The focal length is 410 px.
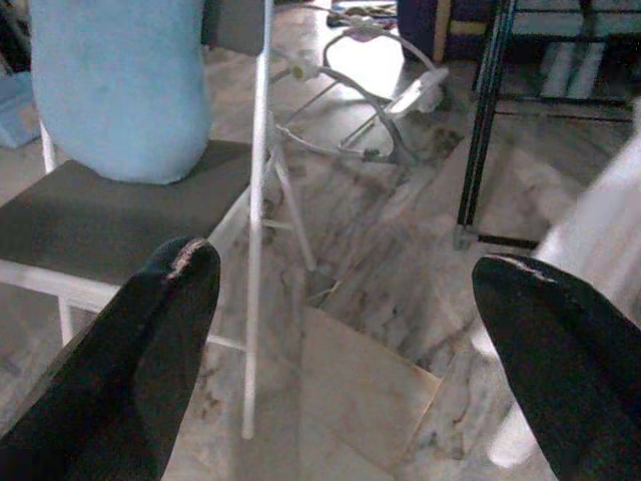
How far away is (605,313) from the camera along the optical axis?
0.067 meters

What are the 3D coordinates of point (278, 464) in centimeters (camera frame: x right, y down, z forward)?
(-7.6, 38.8, 69.3)

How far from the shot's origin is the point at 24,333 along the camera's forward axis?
2.930 ft

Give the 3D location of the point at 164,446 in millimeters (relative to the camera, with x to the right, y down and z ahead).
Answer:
(-29, 38, 73)

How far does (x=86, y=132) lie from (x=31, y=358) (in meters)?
0.558

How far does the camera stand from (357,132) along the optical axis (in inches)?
52.98

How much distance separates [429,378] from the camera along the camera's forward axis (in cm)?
78.0

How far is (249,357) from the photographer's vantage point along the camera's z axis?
26.19 inches

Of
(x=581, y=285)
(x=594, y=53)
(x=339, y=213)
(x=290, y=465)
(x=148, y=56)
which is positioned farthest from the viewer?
(x=594, y=53)

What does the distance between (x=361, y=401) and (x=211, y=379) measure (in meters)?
0.296

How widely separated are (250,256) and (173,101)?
241 millimetres

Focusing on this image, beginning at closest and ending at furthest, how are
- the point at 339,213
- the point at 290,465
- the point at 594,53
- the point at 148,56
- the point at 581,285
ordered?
1. the point at 581,285
2. the point at 148,56
3. the point at 290,465
4. the point at 339,213
5. the point at 594,53

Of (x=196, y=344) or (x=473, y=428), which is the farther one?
(x=473, y=428)

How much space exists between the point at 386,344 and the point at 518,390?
0.776 meters

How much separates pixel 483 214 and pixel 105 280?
91.2 cm

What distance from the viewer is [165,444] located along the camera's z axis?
2.89 inches

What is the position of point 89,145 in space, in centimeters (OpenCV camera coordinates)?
(-33.9, -13.5, 58.5)

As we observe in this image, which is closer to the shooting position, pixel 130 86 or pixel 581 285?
pixel 581 285

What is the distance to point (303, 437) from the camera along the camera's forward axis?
0.722m

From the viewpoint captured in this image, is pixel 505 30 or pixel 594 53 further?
pixel 594 53

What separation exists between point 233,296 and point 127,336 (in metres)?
0.899

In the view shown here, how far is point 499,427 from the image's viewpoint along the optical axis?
0.711 m

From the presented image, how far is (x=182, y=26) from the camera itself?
0.503 meters
